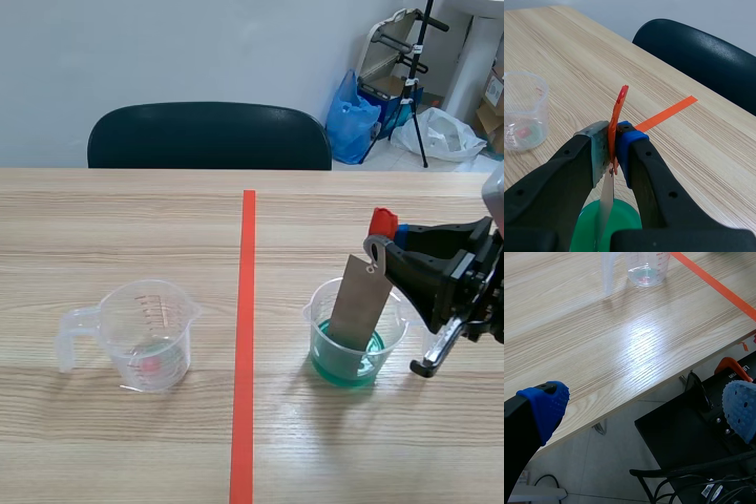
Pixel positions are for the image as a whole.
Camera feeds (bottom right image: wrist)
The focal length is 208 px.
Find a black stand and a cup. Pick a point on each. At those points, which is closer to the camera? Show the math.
Black stand: at (696, 436), depth ≈ 47.1 cm
Cup: at (647, 266), depth ≈ 34.6 cm
Comparison: 34.6 < 47.1
Closer: cup
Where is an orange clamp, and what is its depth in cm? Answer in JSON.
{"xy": [733, 367], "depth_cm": 52.7}
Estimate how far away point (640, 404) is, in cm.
106.3
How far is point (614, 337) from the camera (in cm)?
33.2
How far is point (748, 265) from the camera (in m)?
0.400
